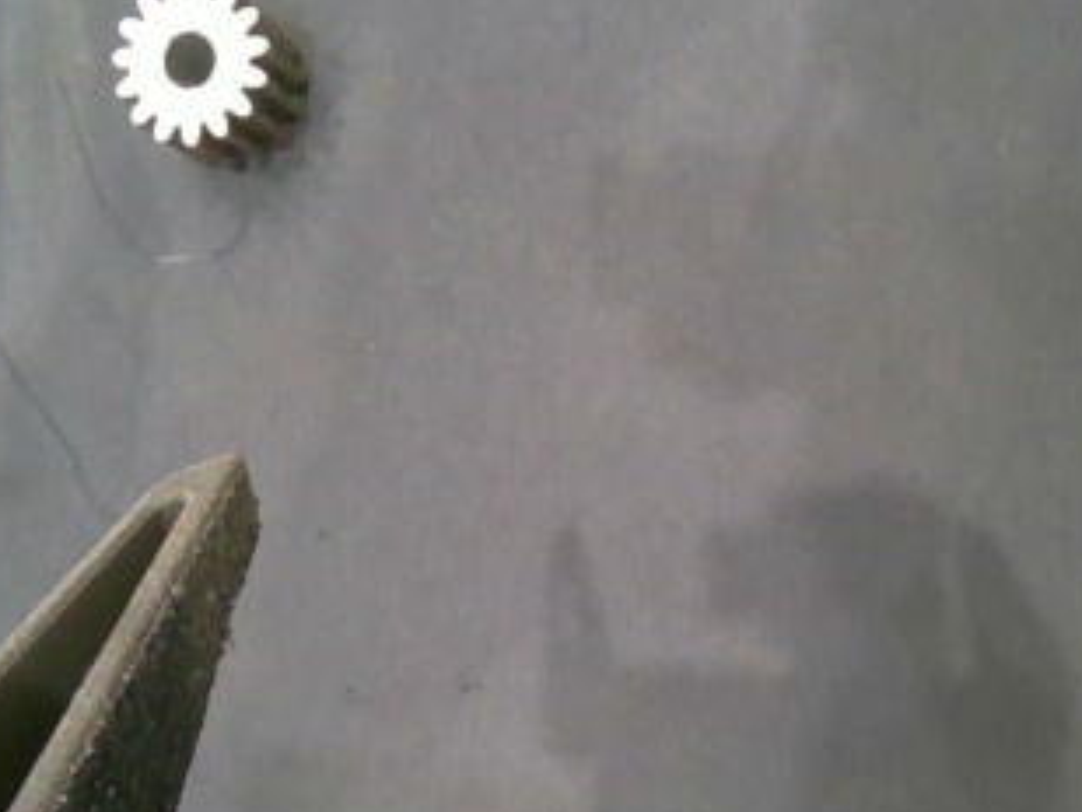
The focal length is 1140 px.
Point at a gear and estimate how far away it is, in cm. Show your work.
Pixel: (208, 61)
Edge pixels: (155, 135), (264, 16)
Span in the image = √((264 - 155)² + (135 - 16)²) = 161 px
Physical span ≈ 4.0 cm
Depth = focal length × physical span / span in the image = 1140 × 4.0 / 161 = 28.3 cm
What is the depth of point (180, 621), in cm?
10.5
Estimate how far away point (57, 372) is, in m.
0.322
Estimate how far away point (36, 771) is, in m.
0.083
